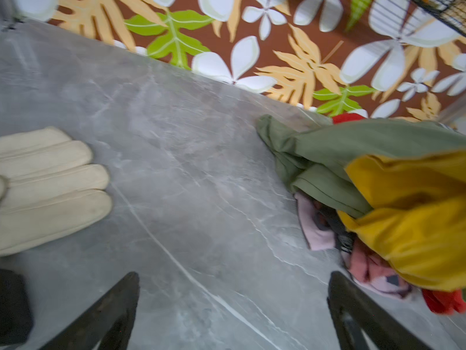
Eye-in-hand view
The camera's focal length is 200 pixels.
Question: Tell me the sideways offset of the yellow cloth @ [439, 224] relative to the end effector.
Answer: Estimate: 20.0 cm right.

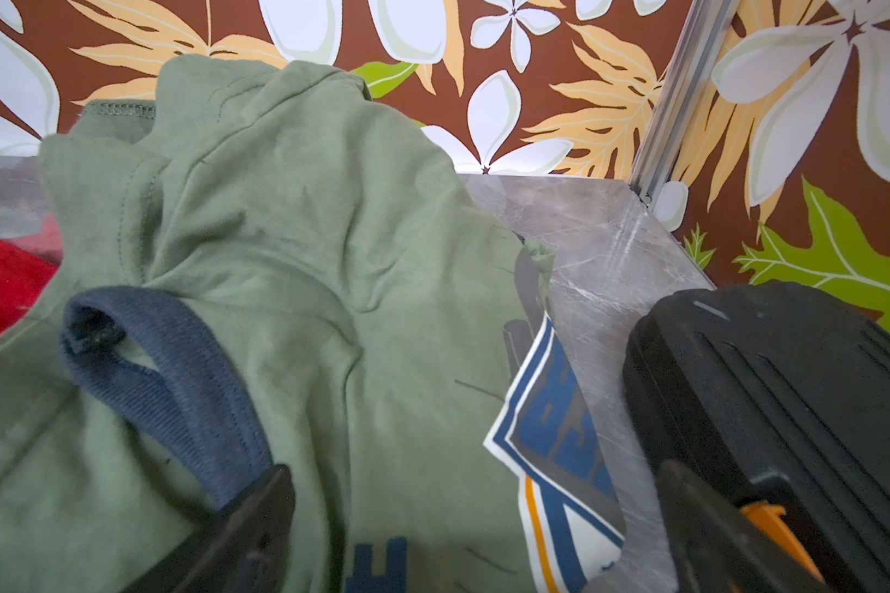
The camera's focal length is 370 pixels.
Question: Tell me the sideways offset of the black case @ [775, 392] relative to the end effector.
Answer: Estimate: 13.8 cm right.

